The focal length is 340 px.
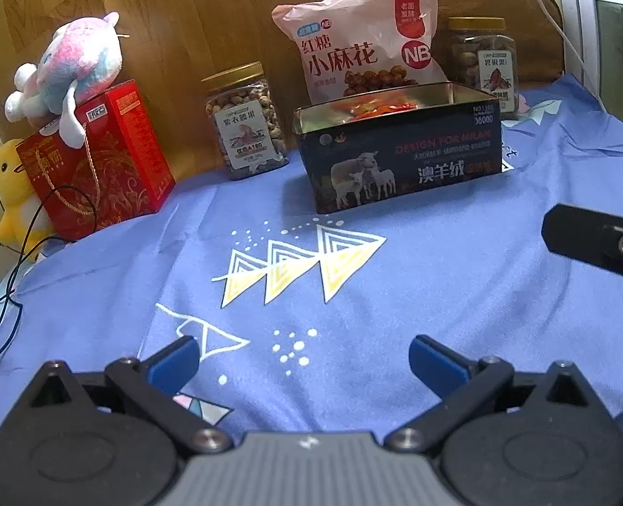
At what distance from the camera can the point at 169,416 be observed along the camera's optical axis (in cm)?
6.2

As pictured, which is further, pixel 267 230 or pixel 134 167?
pixel 134 167

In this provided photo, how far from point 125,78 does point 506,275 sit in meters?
0.581

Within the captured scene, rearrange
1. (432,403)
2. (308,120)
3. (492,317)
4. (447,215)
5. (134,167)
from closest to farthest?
(432,403)
(492,317)
(447,215)
(308,120)
(134,167)

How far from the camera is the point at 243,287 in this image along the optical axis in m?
0.264

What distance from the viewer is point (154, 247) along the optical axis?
34.7 centimetres

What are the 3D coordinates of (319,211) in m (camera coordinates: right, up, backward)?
(0.008, 0.040, -0.323)

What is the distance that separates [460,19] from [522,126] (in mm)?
176

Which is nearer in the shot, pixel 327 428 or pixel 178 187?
pixel 327 428

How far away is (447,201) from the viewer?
0.285 metres

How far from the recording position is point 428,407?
154 mm

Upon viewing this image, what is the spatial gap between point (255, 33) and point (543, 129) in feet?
1.431

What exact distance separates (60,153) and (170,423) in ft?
1.608

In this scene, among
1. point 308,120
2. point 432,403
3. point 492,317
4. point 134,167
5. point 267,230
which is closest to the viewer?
point 432,403

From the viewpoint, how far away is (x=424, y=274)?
0.226m

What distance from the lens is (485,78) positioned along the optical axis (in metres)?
0.385

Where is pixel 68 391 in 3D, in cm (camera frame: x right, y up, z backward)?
(-6.0, -3.4, -6.1)

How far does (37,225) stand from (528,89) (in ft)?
2.994

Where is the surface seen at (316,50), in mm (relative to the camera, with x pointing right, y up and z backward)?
(8, 280, -400)

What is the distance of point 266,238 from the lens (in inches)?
12.16

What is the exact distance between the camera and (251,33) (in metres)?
0.424

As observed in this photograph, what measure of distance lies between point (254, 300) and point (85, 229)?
0.376 meters

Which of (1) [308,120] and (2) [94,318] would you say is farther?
(1) [308,120]
